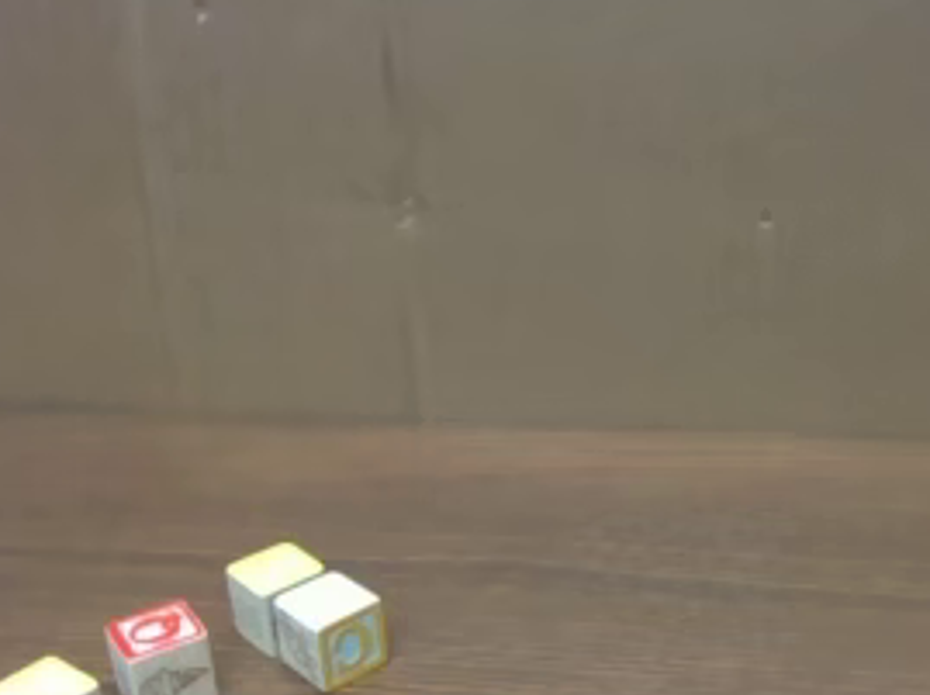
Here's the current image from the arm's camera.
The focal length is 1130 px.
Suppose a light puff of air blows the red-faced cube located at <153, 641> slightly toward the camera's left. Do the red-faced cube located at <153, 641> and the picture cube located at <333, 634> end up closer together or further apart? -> Further apart
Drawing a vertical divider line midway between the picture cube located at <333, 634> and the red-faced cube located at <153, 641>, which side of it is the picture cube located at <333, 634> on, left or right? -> Right
